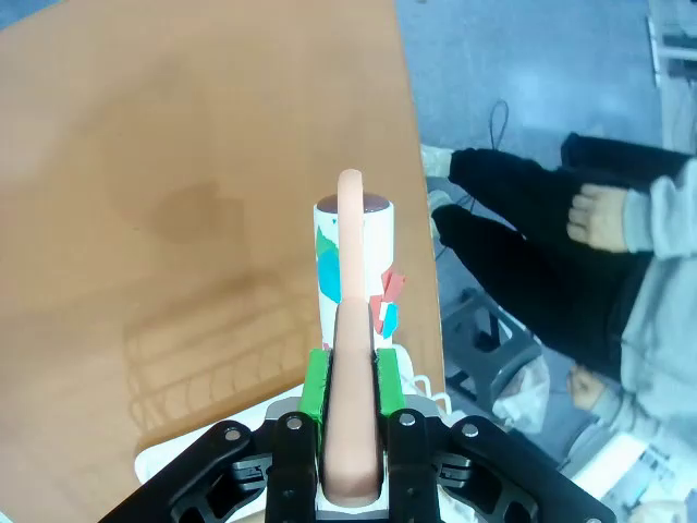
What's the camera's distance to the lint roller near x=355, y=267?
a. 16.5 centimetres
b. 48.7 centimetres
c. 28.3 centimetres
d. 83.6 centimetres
a.
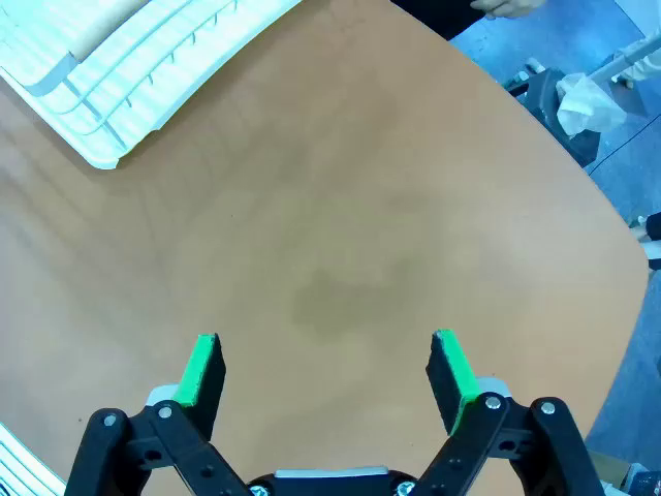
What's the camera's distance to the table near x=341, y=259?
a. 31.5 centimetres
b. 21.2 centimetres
a.
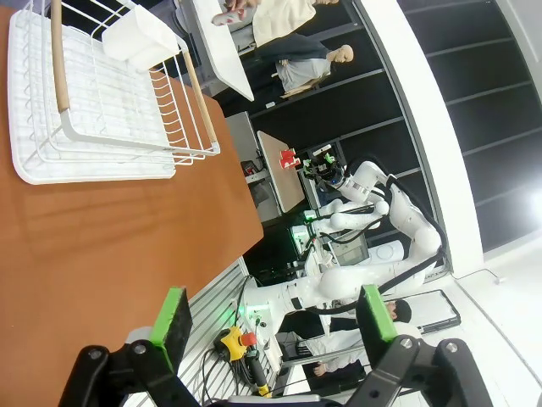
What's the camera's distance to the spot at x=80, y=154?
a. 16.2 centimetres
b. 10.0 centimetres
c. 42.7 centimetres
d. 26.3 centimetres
c.
